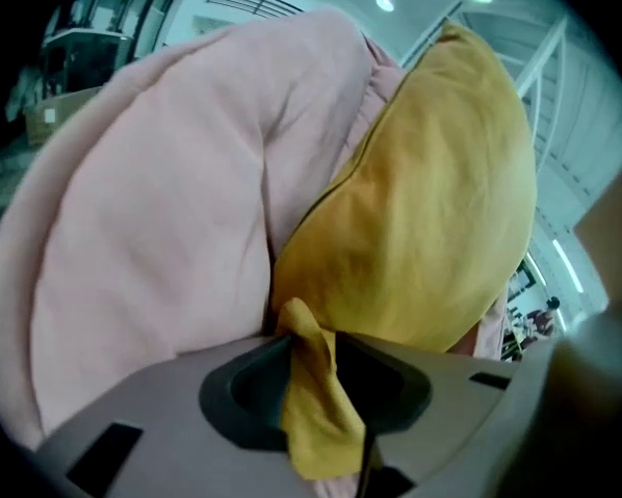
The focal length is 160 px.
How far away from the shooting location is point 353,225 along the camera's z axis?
0.368ft

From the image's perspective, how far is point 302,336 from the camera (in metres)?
0.092

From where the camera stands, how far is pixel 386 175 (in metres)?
0.107

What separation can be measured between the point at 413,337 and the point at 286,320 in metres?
0.127

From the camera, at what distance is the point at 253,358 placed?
0.059 meters

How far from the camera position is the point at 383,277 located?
115 mm

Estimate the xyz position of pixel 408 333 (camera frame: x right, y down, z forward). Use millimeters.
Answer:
(95, 82, 127)

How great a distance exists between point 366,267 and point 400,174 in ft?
0.256

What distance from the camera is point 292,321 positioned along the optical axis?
94 millimetres

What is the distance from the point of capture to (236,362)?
0.178 ft

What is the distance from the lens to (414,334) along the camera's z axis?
126 millimetres

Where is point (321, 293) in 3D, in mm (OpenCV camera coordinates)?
(8, 34, 117)

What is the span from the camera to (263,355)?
6.4 centimetres

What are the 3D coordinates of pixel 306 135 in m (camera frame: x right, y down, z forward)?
(-0.004, -0.091, 0.111)
